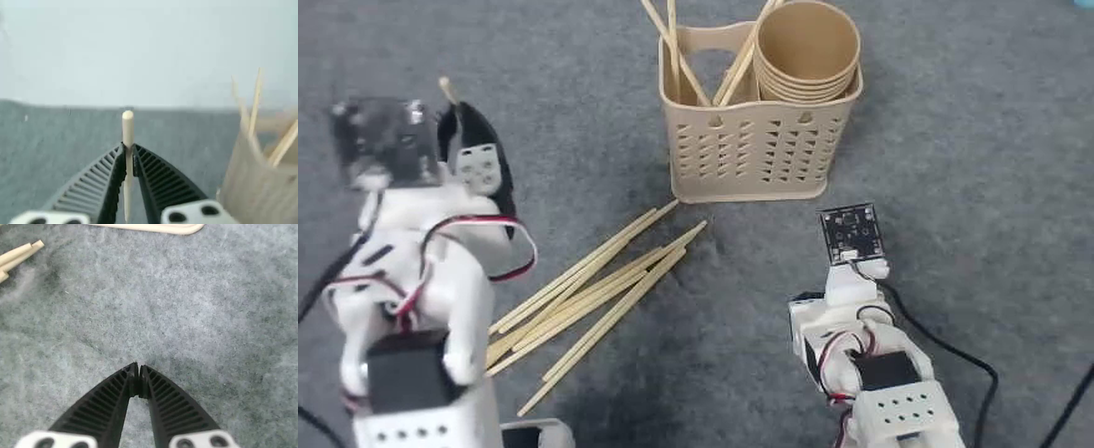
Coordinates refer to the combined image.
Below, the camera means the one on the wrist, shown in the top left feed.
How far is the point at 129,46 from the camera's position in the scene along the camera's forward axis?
45.8 cm

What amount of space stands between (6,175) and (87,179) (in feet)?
1.315

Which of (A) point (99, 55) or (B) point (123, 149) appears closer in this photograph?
(B) point (123, 149)

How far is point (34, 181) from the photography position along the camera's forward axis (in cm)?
38.6

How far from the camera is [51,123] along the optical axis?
503mm

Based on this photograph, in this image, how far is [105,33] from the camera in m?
0.444

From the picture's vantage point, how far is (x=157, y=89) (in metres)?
0.524

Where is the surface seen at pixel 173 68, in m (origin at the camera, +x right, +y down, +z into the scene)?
(0.056, -0.105, 0.480)

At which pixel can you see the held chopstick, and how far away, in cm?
[127, 126], 11.7 cm

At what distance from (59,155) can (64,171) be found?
0.044 meters

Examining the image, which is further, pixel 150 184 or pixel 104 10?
pixel 104 10

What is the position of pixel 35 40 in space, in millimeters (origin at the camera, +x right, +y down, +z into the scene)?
(-256, -166, 476)

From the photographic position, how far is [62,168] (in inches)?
16.05

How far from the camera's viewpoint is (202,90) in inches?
20.11

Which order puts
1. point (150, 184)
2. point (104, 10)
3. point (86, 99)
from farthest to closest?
1. point (86, 99)
2. point (104, 10)
3. point (150, 184)

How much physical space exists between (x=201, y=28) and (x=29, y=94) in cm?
48.4

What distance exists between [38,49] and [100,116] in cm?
21.0

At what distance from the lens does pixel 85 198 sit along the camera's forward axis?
0.269ft
